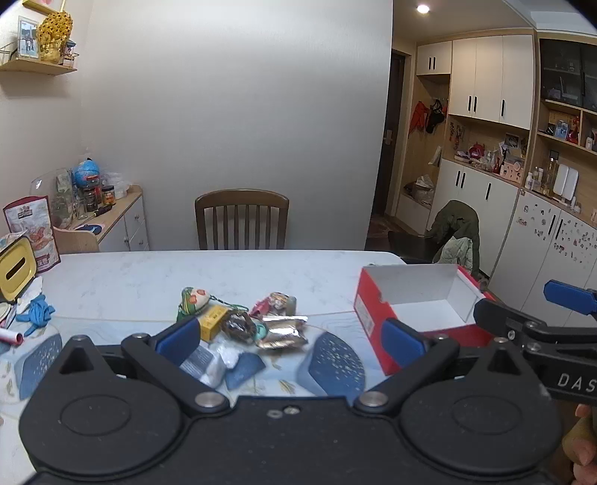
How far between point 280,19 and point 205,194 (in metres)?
0.96

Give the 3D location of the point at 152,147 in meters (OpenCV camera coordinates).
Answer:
(-0.685, -0.525, 1.164)

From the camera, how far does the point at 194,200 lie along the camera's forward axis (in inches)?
52.94

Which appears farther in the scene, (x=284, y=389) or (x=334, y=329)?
(x=334, y=329)

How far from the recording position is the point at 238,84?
112.3cm

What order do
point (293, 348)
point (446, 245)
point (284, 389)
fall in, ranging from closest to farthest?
point (284, 389) → point (293, 348) → point (446, 245)

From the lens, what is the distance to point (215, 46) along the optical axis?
100.0cm

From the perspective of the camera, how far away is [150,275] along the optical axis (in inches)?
25.99

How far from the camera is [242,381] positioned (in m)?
0.42

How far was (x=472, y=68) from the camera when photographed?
5.522 feet

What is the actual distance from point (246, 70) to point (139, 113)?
0.55m

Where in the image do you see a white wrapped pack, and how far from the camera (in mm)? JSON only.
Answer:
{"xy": [214, 364], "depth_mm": 389}

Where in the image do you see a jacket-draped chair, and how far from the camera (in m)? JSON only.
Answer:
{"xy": [457, 234], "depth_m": 1.389}

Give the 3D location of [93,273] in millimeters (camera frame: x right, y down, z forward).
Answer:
(-561, 52, 633)

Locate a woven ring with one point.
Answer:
(237, 326)

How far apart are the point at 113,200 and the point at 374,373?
3.935 feet

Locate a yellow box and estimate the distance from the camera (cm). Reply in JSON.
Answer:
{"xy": [211, 322], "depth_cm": 49.4}

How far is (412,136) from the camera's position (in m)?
2.84

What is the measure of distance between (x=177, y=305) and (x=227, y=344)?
0.17 m

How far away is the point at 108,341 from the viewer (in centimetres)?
44.4

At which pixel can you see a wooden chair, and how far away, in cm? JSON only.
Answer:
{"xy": [241, 197], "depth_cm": 128.6}

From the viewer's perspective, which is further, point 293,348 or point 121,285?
point 121,285

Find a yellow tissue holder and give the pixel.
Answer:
[17, 270]
